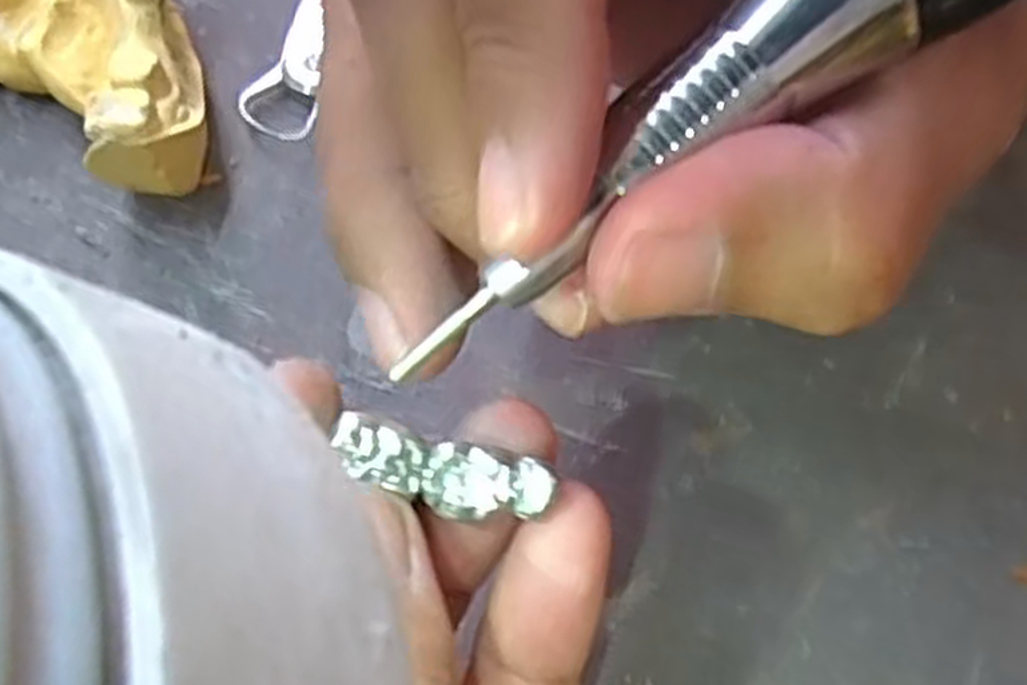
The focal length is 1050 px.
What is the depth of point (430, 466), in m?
0.119
